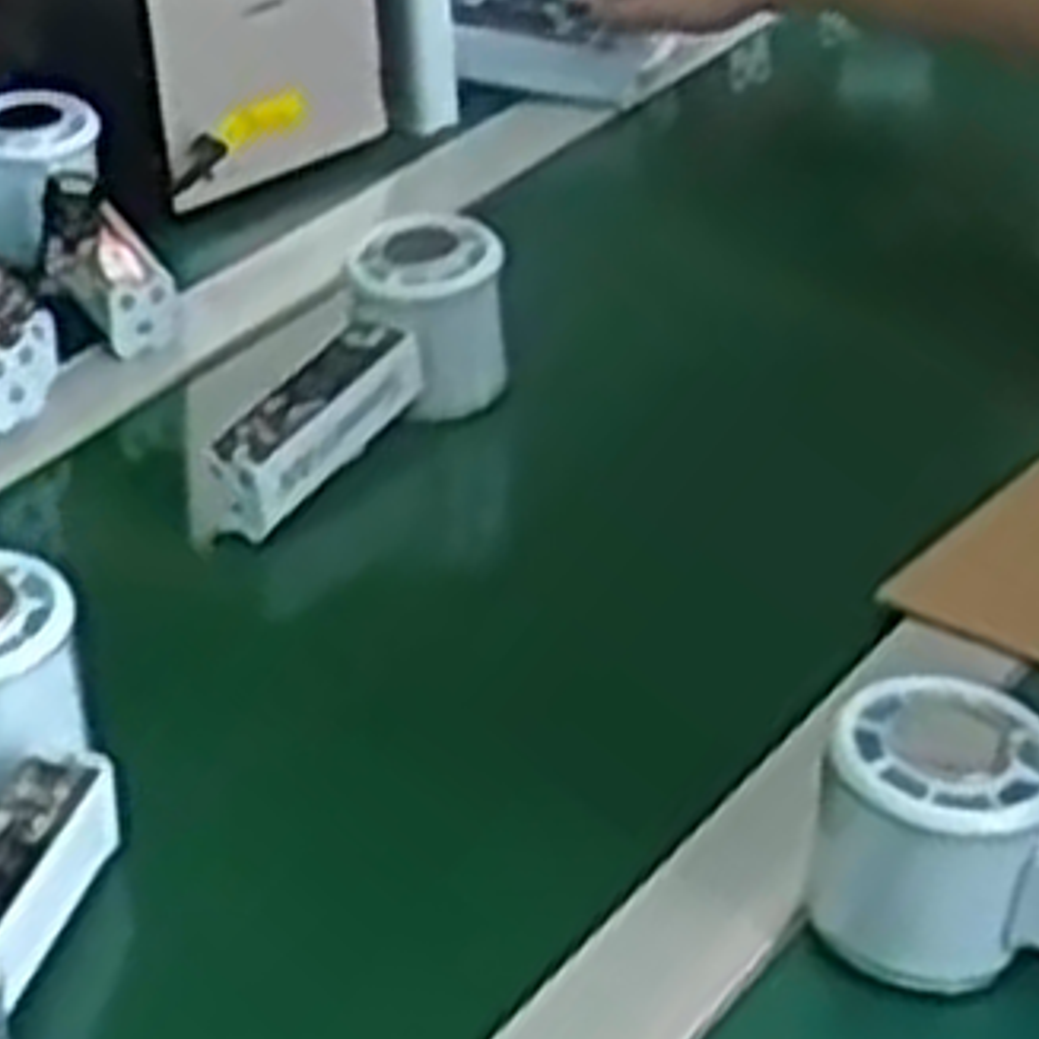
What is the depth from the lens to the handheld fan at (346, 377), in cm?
88.3
